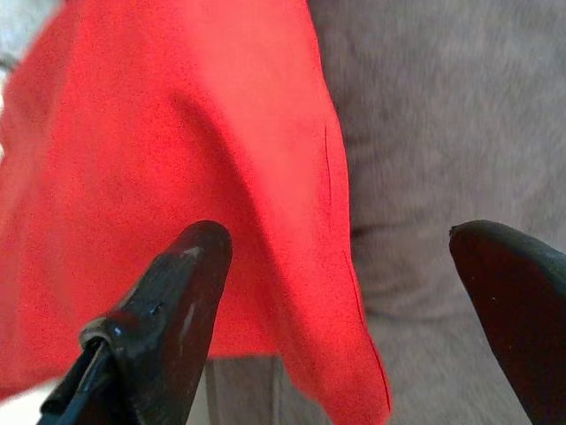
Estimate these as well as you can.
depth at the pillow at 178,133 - 129 millimeters
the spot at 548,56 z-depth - 162 millimeters
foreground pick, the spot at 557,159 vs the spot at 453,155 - the spot at 453,155
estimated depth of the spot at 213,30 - 123 millimeters
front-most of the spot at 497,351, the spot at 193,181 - the spot at 497,351
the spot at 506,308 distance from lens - 82 millimeters
